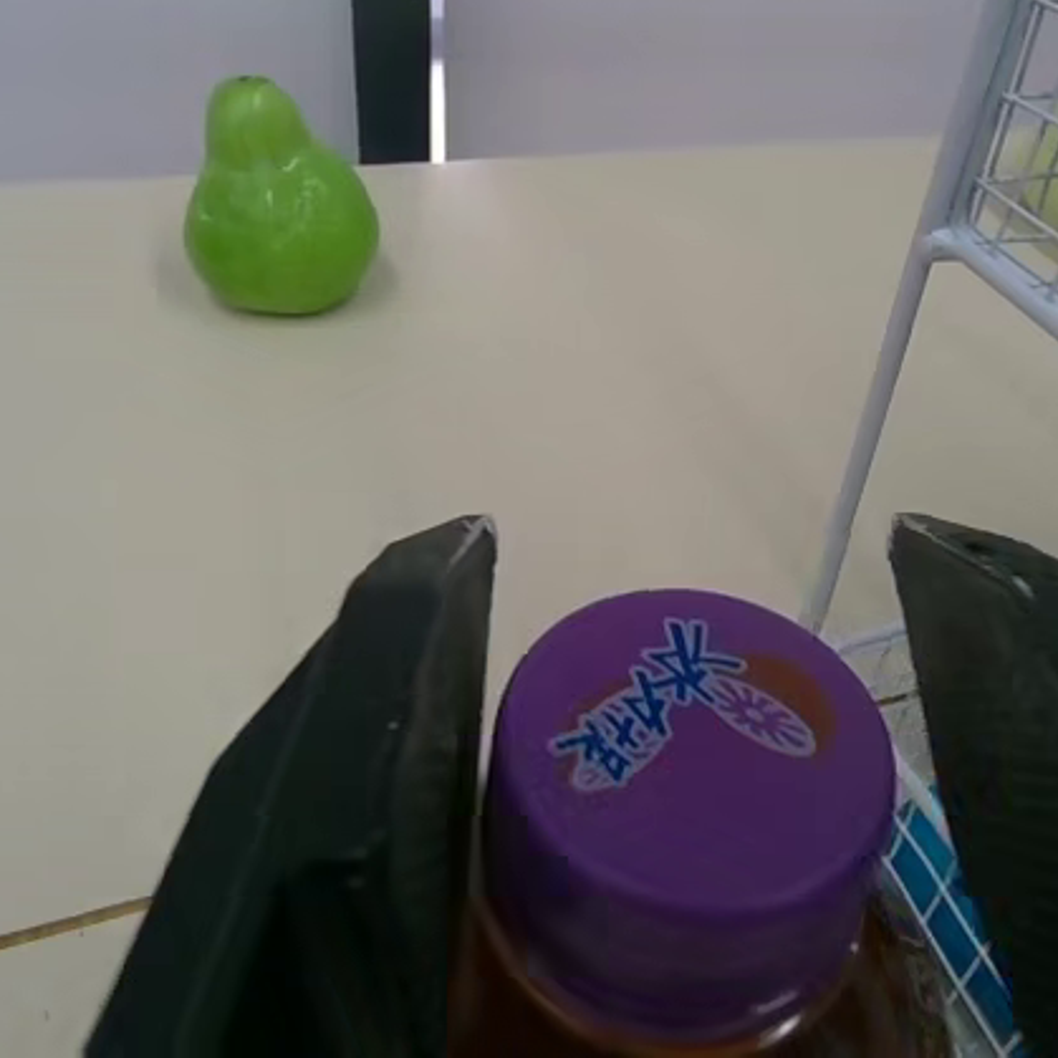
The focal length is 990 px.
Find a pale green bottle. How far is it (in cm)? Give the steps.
Position in the image: (281, 231)
Endpoints: (265, 311), (303, 123)
Size in the image = √((303 − 265)² + (311 − 123)²) = 192 px
True size ≈ 7.4 cm
Distance = focal length × true size / size in the image = 990 × 7.4 / 192 = 38.2 cm
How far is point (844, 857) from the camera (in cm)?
6.5
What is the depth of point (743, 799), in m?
0.067
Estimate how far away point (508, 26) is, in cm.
67.6
